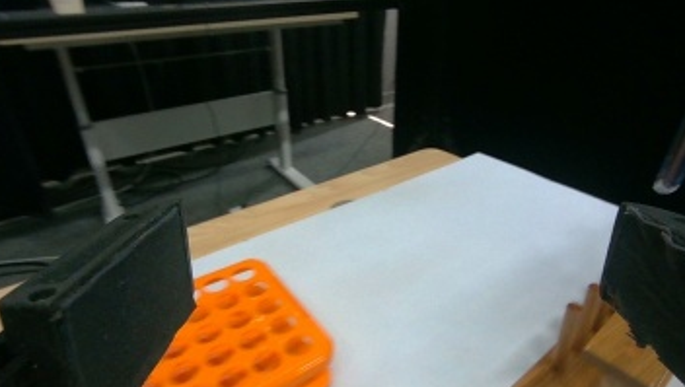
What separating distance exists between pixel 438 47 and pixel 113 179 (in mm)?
1512

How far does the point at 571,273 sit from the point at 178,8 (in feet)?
3.303

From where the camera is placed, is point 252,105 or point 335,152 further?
point 335,152

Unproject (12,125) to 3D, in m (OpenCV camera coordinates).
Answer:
(-1.007, -0.208, 1.313)

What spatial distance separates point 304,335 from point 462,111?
1.342m

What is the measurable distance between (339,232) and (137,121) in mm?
1395

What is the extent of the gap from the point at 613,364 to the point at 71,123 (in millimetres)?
2165

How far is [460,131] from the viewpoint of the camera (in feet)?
5.026

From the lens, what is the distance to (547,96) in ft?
3.634

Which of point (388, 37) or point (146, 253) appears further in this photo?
point (388, 37)

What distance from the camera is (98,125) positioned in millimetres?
1533

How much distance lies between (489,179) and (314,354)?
0.409 m

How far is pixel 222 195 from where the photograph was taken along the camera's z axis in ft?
6.006

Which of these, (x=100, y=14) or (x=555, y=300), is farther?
(x=100, y=14)

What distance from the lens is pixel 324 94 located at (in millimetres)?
2531

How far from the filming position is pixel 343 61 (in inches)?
99.47

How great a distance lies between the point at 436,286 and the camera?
15.46 inches

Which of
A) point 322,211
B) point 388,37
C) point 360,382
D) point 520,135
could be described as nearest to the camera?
point 360,382

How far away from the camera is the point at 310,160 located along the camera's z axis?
215.7 cm

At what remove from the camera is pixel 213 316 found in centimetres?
29.8

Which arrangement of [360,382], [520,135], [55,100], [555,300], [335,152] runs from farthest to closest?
[335,152], [55,100], [520,135], [555,300], [360,382]

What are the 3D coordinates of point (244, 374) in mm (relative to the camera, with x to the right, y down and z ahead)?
(-60, 111, 257)

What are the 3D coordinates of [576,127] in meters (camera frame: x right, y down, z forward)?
(0.592, -0.167, 1.045)
